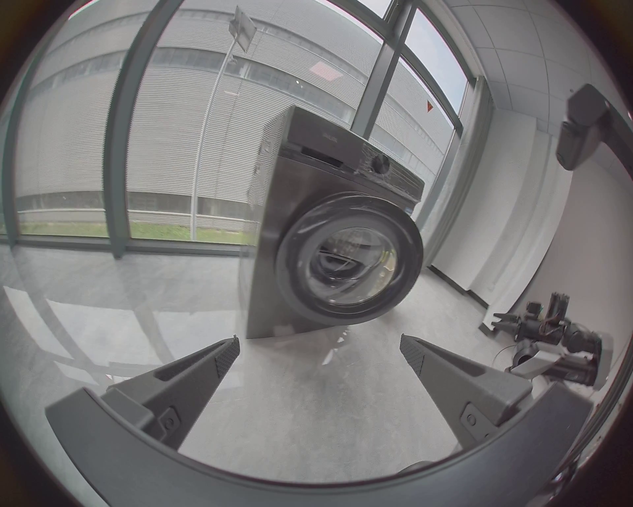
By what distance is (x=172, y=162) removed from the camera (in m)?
0.74

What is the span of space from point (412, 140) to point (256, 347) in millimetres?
2017

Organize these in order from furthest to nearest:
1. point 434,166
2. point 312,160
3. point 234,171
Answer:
point 434,166 → point 234,171 → point 312,160

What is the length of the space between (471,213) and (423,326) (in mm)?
1968

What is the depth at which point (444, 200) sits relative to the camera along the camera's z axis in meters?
1.73

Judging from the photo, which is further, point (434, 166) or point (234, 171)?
point (434, 166)

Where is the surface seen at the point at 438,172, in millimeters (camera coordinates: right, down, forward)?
(1560, -1015, 1764)

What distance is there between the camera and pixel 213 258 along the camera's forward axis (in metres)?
1.06

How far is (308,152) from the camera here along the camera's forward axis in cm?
36.5

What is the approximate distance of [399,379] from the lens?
0.69 metres

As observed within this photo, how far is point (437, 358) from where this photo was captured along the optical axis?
59mm

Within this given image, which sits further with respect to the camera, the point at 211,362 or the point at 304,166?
the point at 304,166

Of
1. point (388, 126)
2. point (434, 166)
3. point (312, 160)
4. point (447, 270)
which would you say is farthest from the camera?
point (447, 270)

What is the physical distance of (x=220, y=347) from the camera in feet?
0.27

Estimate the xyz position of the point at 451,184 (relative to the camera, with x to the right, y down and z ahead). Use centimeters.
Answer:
(162.7, -81.7, 162.8)

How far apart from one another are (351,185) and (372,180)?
0.236 ft

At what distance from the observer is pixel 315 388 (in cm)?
57.2

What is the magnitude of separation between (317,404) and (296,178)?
76.8 cm

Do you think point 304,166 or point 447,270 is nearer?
point 304,166

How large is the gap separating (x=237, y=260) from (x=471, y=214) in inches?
116.52

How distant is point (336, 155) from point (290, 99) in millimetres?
855

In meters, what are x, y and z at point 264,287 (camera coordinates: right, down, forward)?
(-0.167, 0.113, 0.537)

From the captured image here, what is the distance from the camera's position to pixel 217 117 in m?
0.72
